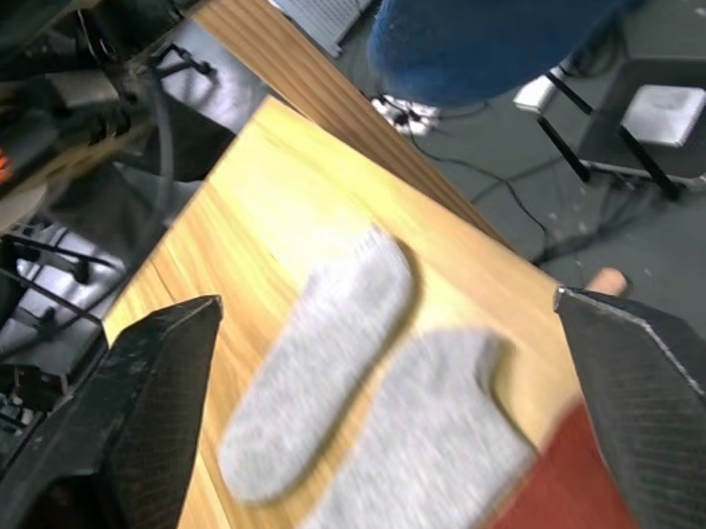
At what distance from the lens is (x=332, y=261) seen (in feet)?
1.223

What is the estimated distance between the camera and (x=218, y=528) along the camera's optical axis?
0.336 metres

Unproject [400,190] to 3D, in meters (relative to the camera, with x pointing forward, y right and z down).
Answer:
(0.364, 0.032, -0.051)

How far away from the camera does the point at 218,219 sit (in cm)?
48.9

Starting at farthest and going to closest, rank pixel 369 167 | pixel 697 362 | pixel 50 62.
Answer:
pixel 369 167 > pixel 50 62 > pixel 697 362

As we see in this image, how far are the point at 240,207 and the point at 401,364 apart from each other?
0.244 metres

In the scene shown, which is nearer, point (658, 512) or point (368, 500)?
point (658, 512)

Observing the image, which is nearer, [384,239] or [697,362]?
[697,362]

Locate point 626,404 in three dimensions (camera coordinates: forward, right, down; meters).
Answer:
(0.082, 0.042, 0.022)

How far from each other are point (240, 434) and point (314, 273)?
11.6cm

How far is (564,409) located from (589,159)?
92.0cm

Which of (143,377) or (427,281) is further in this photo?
(427,281)

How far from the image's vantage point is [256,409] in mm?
345

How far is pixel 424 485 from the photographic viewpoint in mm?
260

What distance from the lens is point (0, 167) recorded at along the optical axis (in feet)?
0.319

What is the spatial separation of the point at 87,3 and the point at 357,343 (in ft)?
0.856

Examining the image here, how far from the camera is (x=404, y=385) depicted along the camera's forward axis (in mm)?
292

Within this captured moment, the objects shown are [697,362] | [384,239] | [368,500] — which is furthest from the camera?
[384,239]

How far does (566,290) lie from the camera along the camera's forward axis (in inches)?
4.12

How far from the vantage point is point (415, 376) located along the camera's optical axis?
0.949 feet

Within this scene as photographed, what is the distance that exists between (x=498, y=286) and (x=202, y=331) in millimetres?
222

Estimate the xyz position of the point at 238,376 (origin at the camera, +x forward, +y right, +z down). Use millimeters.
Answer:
(381, -82, 80)

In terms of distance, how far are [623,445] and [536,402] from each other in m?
0.180
